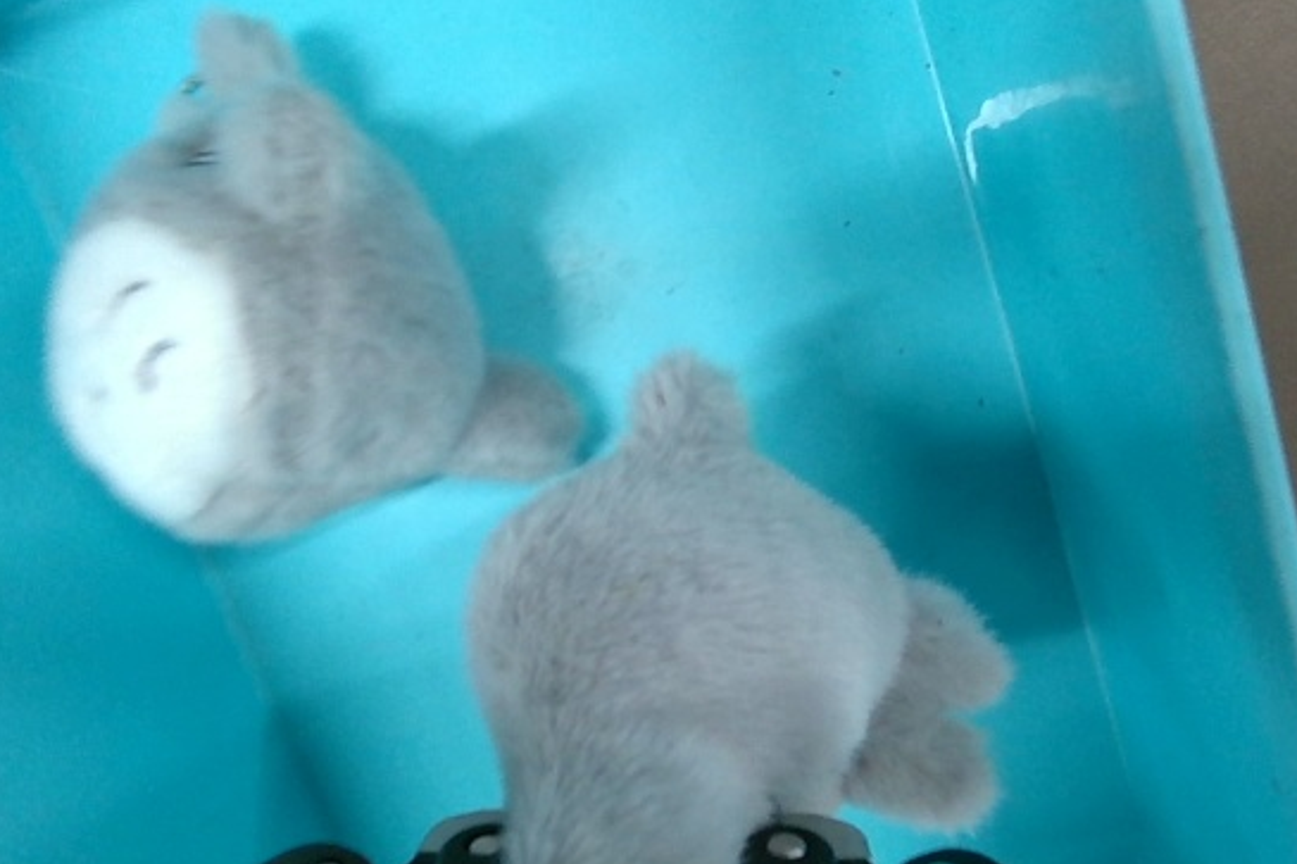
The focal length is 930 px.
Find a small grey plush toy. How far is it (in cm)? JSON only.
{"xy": [267, 362], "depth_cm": 16.0}
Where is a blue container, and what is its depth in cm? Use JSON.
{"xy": [865, 141], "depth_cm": 21.5}
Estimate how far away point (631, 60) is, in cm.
21.5
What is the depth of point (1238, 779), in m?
0.173
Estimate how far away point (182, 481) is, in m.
0.171
